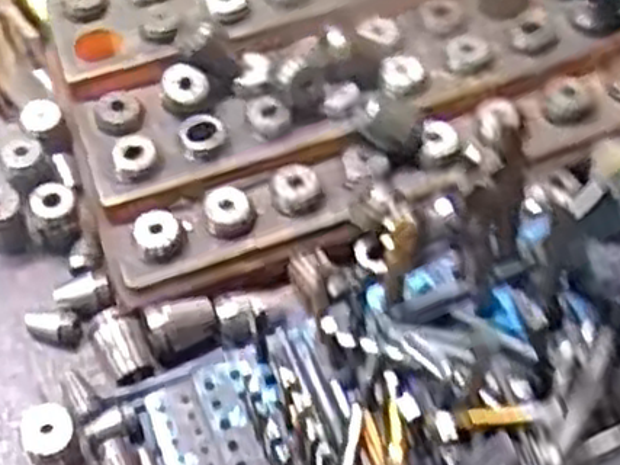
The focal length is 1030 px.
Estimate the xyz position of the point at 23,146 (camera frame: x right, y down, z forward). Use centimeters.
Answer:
(-19.3, -5.8, 67.8)

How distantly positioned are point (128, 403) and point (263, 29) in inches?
10.78

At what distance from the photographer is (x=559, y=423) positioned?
1.594 ft

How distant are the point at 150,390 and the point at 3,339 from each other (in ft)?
0.349

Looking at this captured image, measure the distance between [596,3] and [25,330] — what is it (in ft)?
1.395

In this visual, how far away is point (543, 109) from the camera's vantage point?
65.6 centimetres

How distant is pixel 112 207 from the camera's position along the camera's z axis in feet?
2.101

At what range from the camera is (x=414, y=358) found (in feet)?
1.828

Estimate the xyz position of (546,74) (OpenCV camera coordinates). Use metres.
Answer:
(0.153, -0.103, 0.680)

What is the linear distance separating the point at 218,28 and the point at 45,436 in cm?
29.6

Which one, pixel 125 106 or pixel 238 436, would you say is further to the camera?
pixel 125 106

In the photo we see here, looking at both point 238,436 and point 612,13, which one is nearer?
point 238,436

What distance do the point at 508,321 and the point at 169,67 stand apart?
27.1 centimetres

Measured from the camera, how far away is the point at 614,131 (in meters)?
0.648

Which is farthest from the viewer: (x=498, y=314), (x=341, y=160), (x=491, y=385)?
(x=341, y=160)

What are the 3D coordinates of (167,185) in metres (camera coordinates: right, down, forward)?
(-0.090, -0.030, 0.645)

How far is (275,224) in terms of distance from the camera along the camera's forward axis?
24.96 inches

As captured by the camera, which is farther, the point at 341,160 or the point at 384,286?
the point at 341,160

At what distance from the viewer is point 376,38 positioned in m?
0.684

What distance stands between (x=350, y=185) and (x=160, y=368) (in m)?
0.162

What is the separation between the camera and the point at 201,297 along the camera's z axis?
0.629m

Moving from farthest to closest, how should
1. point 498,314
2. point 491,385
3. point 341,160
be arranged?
point 341,160 → point 498,314 → point 491,385

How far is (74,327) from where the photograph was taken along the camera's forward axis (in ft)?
2.053
